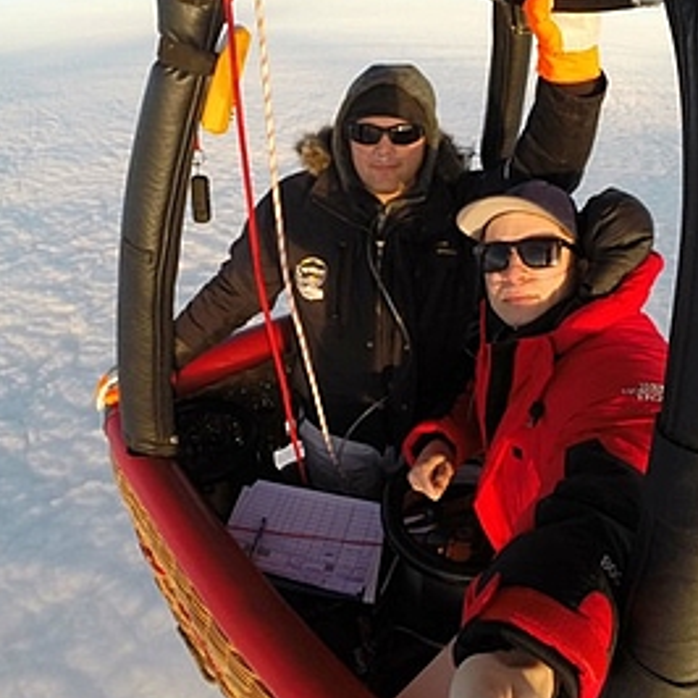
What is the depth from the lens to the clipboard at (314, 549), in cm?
186.4
